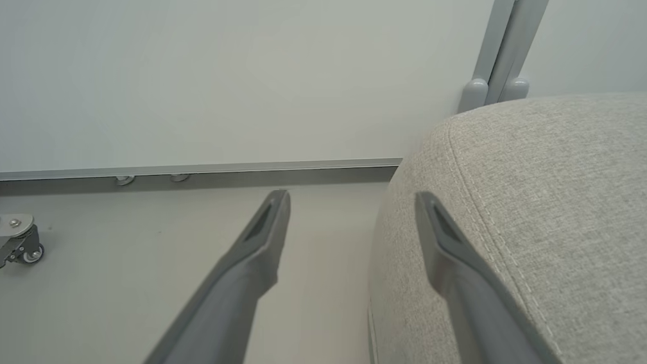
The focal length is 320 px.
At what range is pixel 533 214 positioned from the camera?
0.510 ft

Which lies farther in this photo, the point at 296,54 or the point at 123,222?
the point at 123,222

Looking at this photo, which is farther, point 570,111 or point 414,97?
point 414,97

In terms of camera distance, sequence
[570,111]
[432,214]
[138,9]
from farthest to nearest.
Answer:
[138,9] > [570,111] > [432,214]

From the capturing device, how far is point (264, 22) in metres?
0.43

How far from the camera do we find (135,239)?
57.4cm

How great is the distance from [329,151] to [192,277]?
0.31 meters

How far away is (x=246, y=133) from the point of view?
550mm

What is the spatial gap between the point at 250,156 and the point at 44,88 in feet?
1.07

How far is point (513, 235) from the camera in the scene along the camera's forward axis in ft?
0.51

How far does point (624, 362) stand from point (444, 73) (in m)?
0.45

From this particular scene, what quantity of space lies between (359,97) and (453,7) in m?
0.18

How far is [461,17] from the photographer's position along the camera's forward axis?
16.64 inches

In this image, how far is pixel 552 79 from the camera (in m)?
0.48

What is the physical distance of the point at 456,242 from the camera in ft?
0.27

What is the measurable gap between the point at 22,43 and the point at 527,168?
63.0 cm

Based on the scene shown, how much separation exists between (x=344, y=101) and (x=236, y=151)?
217mm

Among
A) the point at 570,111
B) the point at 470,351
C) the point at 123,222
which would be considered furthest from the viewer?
the point at 123,222

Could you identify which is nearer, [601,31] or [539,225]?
[539,225]

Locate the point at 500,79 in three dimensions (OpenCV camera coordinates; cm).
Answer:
(28.4, -16.3, 48.2)

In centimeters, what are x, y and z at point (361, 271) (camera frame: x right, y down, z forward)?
(6.1, 14.4, 50.6)

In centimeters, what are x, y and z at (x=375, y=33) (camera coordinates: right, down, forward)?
(7.5, -21.1, 43.7)

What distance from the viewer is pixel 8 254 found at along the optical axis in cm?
49.9
